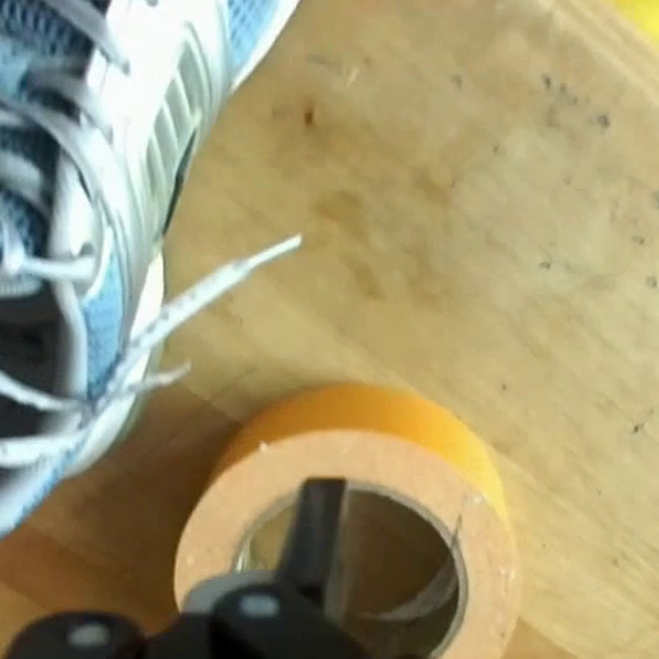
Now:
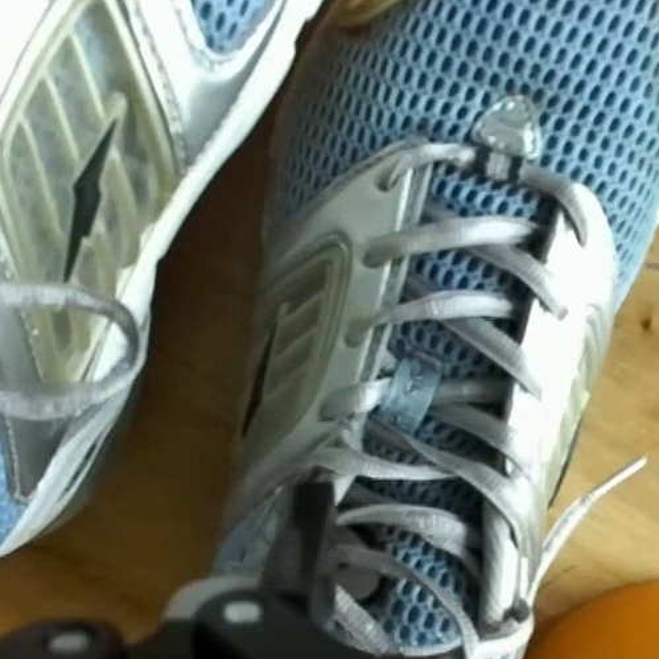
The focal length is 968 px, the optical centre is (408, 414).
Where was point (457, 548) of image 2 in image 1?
[33, 195]
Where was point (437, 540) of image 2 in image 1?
[15, 186]
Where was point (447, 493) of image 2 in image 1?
[26, 143]
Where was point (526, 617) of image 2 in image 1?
[94, 262]
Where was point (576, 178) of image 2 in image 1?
out of view
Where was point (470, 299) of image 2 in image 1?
out of view
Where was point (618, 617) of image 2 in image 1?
[286, 406]
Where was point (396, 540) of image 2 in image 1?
out of view
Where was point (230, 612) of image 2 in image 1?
on the gripper
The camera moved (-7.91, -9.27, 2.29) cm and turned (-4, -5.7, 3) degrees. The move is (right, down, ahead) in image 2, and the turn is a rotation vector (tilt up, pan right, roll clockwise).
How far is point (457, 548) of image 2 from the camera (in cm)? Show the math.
Match in image 1: (33, 195)
Lens distortion: small
Without the rotation = (33, 195) rotated by (4, 5.7, -3) degrees = (122, 149)
Shift in y = 149 - 548 = -399 px
Pixels from centre = 149 - 414 = -265 px
Depth = (focal length × move down - pixels from centre × move ahead) / shift = (968 × (-9.27) - (-265) × 2.29) / (-399) = (-8973.36 - (-606.85)) / (-399) = -8366.51 / (-399) = 21.0 cm
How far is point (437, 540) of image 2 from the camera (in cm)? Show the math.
Match in image 1: (15, 186)
Lens distortion: small
Without the rotation = (15, 186) rotated by (4, 5.7, -3) degrees = (104, 141)
Shift in y = 141 - 540 = -399 px
Pixels from centre = 141 - 414 = -273 px
Depth = (focal length × move down - pixels from centre × move ahead) / shift = (968 × (-9.27) - (-273) × 2.29) / (-399) = (-8973.36 - (-625.17)) / (-399) = -8348.19 / (-399) = 20.9 cm
